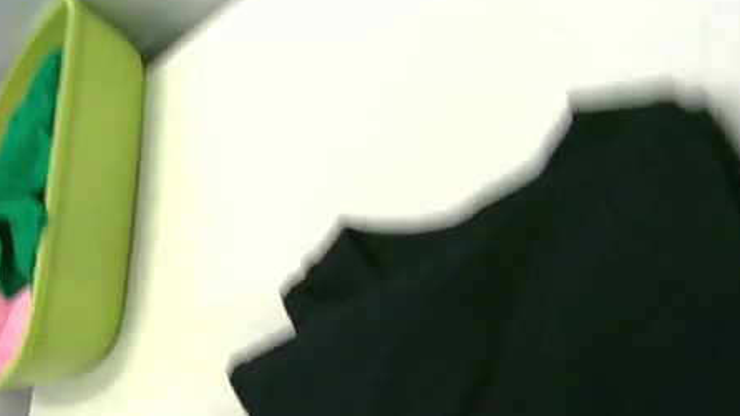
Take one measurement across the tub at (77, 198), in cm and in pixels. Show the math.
True span ~ 31.4 cm
Edges: (32, 385), (82, 4)
Span in pixels = sqrt((82 - 32)**2 + (385 - 4)**2) = 384 px
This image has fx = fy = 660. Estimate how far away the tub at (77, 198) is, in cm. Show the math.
Distance from the camera = focal length * true span / span in pixels = 660 * 31.4 / 384 = 54.0 cm
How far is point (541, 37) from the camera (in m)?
0.251
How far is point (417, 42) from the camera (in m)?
0.306
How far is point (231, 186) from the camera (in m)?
0.425
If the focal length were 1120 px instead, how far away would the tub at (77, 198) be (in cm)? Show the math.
Distance from the camera = focal length * true span / span in pixels = 1120 * 31.4 / 384 = 91.6 cm
